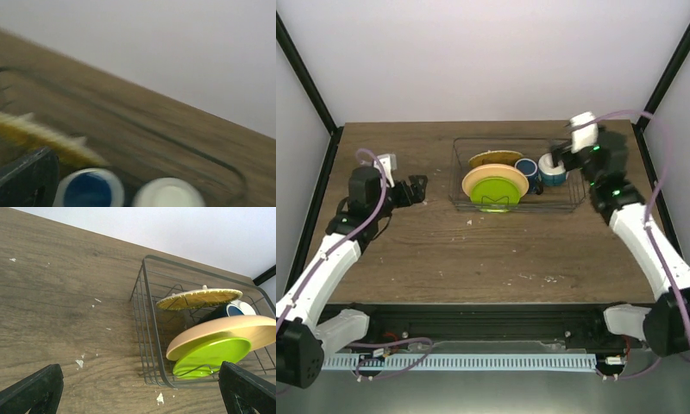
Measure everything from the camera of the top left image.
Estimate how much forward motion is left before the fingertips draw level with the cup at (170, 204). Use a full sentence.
The remaining forward travel before the fingers are even with the cup at (170, 204) is 138 millimeters.
